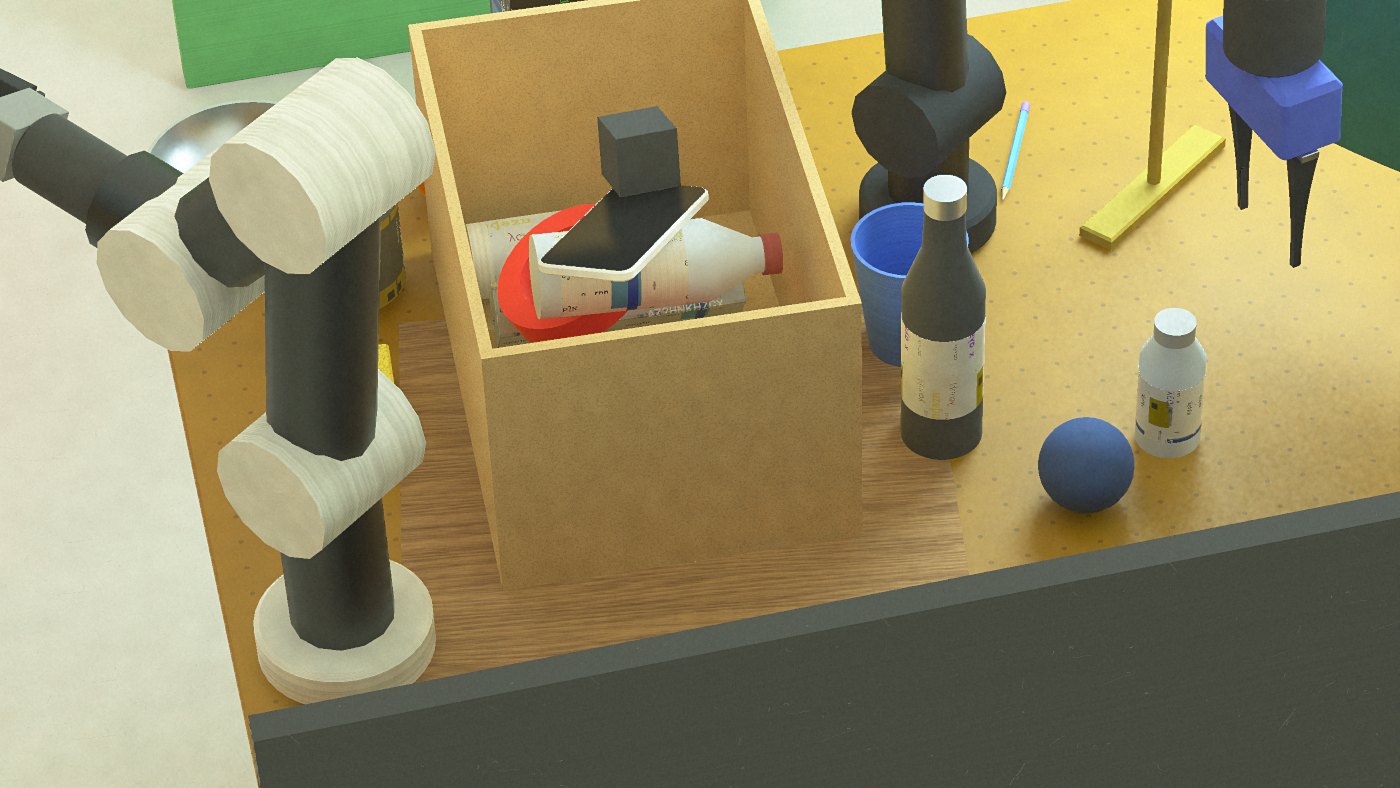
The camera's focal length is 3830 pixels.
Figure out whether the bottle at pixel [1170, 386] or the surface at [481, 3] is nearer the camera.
The bottle at pixel [1170, 386].

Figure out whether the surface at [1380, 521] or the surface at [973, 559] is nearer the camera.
The surface at [1380, 521].

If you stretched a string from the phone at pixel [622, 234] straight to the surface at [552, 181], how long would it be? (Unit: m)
0.26 m.

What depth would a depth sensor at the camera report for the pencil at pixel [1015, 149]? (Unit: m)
3.04 m.

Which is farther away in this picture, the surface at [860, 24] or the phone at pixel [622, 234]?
The surface at [860, 24].

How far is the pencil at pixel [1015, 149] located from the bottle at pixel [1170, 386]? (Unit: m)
0.37 m.

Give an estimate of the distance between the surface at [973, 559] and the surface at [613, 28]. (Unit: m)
0.49 m.

